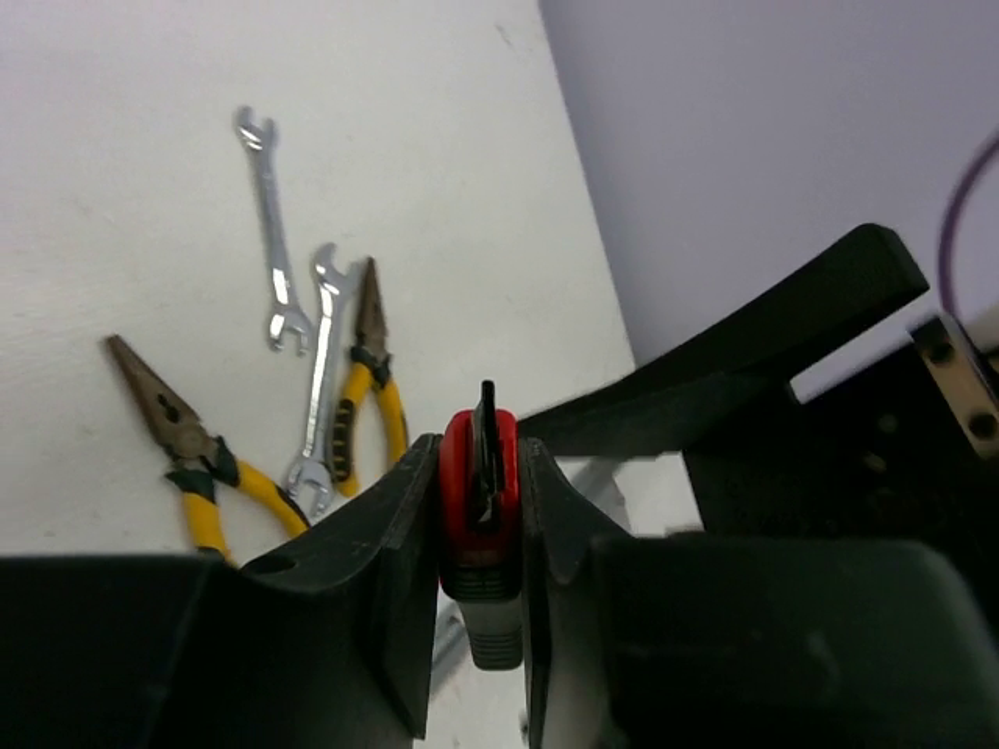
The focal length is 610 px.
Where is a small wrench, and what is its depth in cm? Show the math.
Location: (258, 139)
Edge pixels: (258, 126), (290, 330)
Size in pixels = sqrt((290 - 258)^2 + (330 - 126)^2) = 206 px
Real size ≈ 12.5 cm
Depth = focal length * real size / size in pixels = 610 * 12.5 / 206 = 37.0 cm
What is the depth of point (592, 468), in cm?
63.7
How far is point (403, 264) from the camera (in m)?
0.451
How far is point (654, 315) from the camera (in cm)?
77.1
